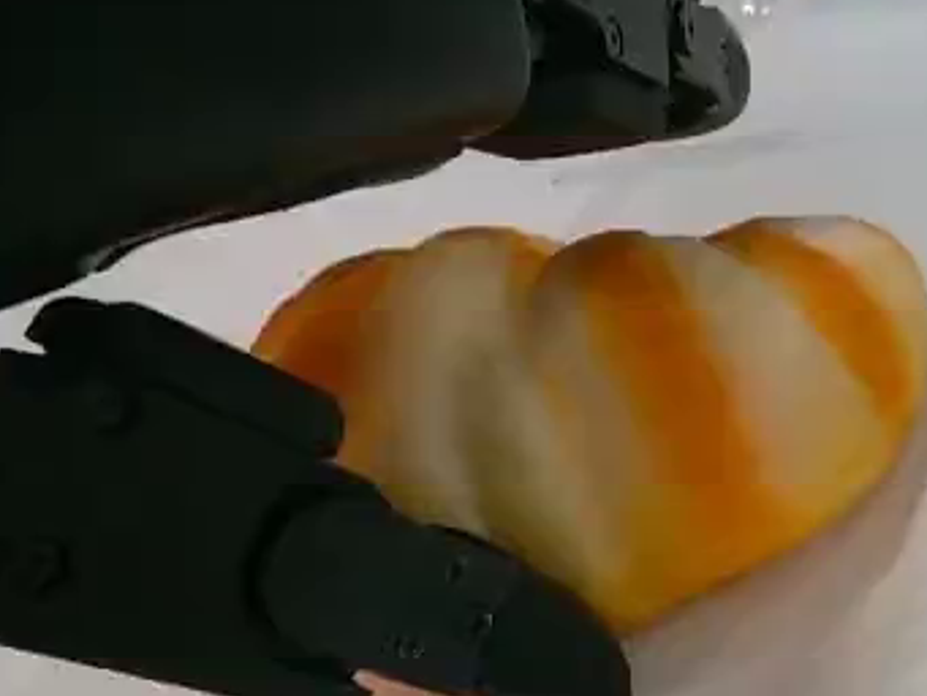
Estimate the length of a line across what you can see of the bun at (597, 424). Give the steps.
Actual size ≈ 5.0 cm
Edges: (592, 236), (603, 619)
Size in the image = √((603 - 592)² + (619 - 236)²) = 383 px
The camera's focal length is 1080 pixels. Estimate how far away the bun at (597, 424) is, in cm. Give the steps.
Depth = focal length × actual size / size in the image = 1080 × 5.0 / 383 = 14.1 cm
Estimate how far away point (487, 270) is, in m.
0.140
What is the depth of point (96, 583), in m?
0.086
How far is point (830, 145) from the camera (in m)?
0.250
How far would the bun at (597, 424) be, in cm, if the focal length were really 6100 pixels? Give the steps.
Depth = focal length × actual size / size in the image = 6100 × 5.0 / 383 = 79.6 cm
